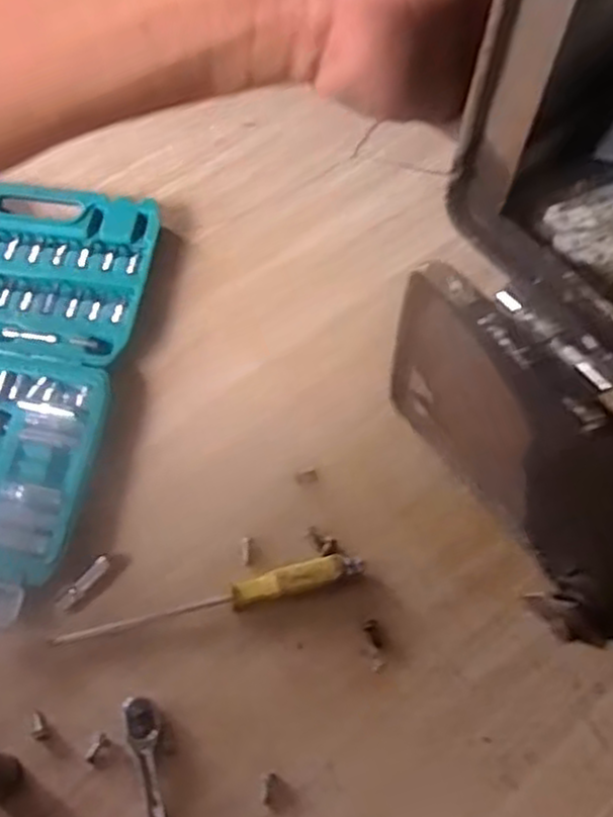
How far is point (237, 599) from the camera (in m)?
0.577
